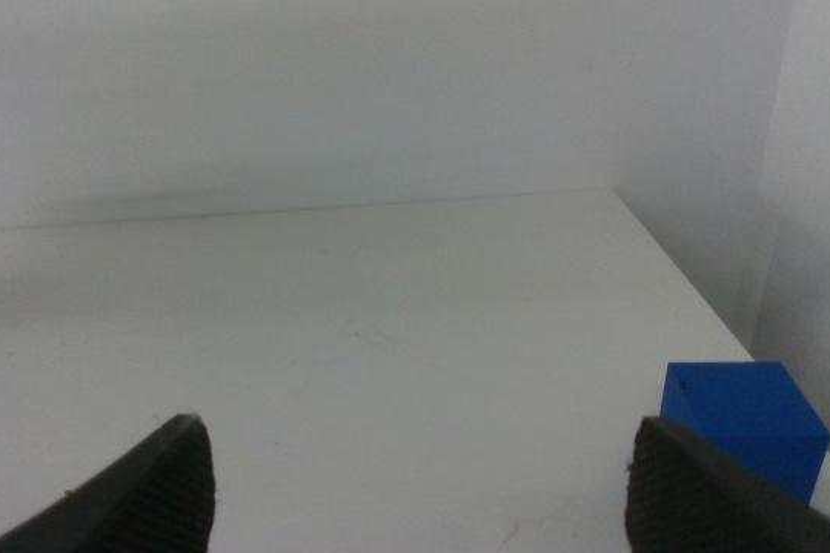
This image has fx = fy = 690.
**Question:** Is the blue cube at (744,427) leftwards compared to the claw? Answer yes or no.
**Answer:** no

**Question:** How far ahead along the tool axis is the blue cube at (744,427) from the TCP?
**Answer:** roughly 142 millimetres

